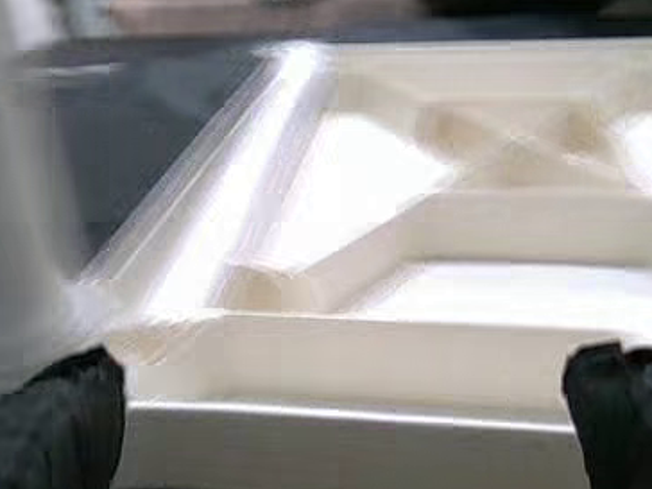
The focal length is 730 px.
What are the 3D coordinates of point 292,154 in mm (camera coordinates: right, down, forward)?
(-19, -48, 386)

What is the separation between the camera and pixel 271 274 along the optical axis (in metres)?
0.251

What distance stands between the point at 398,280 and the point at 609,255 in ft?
0.282

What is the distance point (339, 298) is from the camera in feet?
0.874

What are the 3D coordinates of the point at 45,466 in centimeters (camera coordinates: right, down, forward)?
(-2.9, 2.3, 7.0)

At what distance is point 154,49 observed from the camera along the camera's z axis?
30.66 inches

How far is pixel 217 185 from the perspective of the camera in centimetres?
33.7

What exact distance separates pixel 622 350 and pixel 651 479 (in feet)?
0.063

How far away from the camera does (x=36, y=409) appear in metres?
0.078

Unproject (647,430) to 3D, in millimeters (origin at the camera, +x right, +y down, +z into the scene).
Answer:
(36, 21, 82)

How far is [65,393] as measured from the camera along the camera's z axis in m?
0.083

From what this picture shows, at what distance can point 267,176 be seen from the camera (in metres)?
0.338

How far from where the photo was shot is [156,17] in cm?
87.2

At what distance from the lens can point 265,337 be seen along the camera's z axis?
0.692ft
